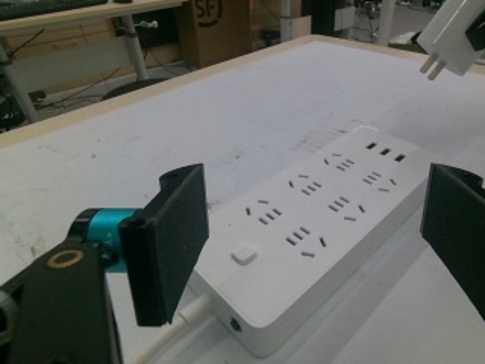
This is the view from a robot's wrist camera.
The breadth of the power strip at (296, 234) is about 3.6 inches.
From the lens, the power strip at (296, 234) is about 8.2 inches away.
